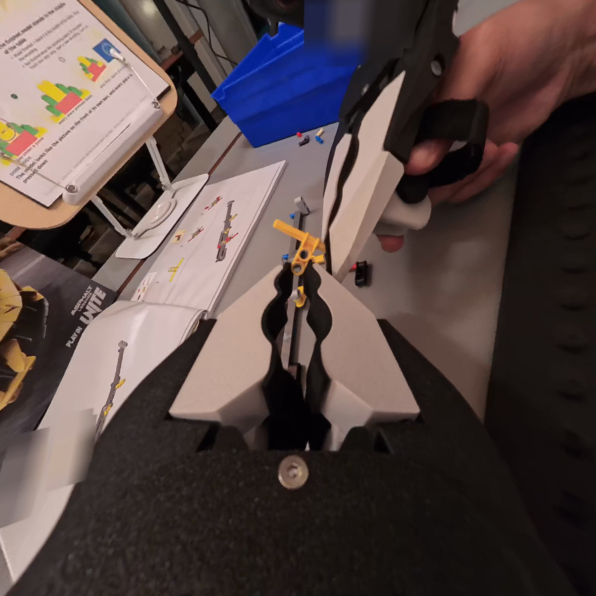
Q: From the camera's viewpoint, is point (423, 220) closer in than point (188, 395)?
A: No.
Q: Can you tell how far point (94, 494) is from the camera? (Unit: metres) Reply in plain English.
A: Depth: 0.050 metres.
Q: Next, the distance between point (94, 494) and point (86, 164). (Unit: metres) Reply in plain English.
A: About 0.462 metres apart.
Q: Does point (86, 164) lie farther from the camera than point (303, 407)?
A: Yes.
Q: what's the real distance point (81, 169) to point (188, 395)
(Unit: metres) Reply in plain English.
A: 0.444 metres or so.
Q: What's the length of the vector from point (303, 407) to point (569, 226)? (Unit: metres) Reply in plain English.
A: Just about 0.190 metres.
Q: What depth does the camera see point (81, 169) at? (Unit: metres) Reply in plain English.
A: Depth: 0.351 metres.
